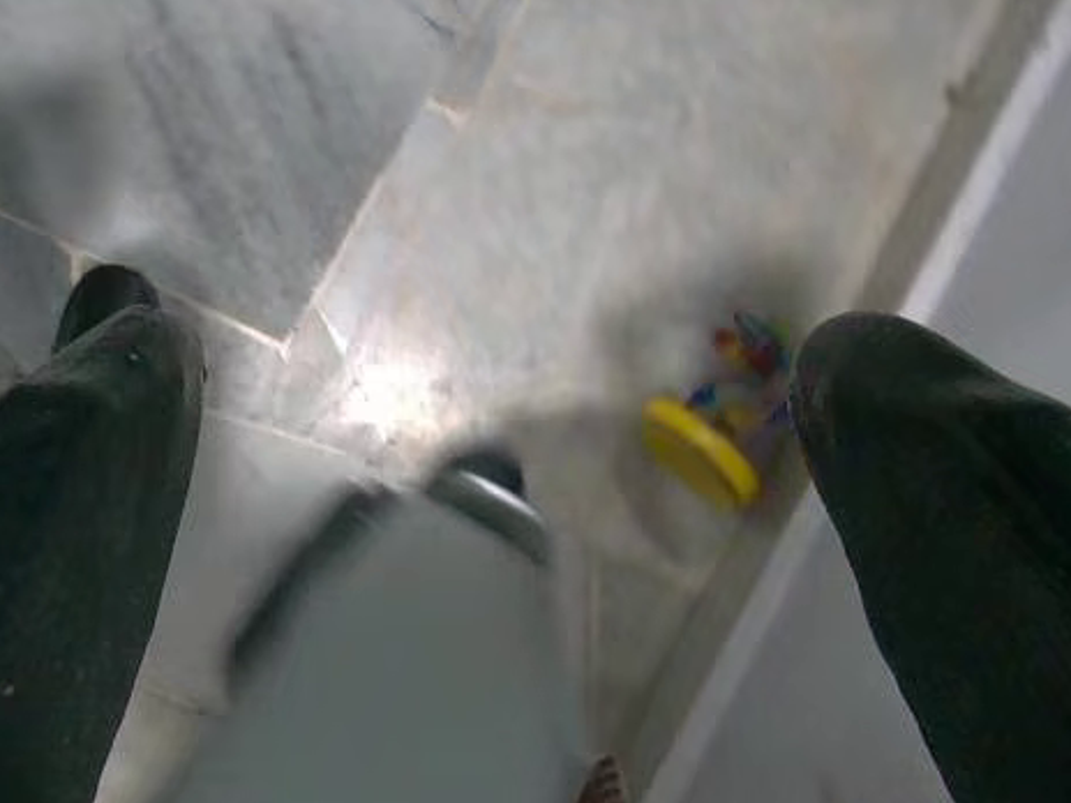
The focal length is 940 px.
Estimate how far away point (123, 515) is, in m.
0.076
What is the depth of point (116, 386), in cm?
7.7
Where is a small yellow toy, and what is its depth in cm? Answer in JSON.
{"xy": [707, 437], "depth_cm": 55.7}
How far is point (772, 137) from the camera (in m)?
0.624
